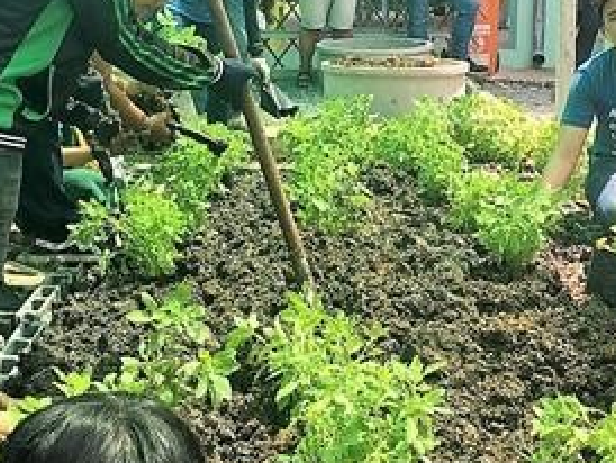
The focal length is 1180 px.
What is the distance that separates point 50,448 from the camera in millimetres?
1221

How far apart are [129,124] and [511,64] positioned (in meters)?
7.05

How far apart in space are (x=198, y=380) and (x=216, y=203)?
2.37 m

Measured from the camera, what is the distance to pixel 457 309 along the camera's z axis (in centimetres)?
361

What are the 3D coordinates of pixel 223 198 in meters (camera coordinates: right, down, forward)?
(-0.36, -0.14, 5.04)

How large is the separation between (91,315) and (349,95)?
3.64 m

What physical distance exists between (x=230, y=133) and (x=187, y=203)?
2.50ft

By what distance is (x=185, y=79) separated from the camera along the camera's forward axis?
3.14 metres

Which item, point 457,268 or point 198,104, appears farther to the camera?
point 198,104

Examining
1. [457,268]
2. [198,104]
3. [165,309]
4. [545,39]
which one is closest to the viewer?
[165,309]

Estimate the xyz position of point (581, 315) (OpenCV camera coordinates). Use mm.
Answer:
(811, 248, 3533)

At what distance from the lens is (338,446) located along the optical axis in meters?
2.15

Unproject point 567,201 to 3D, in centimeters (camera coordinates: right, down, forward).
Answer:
(98, -12, 444)

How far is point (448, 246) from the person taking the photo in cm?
425

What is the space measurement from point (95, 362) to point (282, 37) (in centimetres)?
862

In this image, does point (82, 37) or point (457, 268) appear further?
point (457, 268)

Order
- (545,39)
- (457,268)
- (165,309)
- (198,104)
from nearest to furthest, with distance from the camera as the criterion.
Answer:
(165,309)
(457,268)
(198,104)
(545,39)

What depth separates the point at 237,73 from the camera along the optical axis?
3.41m

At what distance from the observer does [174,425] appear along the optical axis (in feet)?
4.20

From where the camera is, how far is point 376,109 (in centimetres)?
698

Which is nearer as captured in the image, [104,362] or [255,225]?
[104,362]

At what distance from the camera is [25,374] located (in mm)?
3191

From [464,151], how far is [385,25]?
6968mm
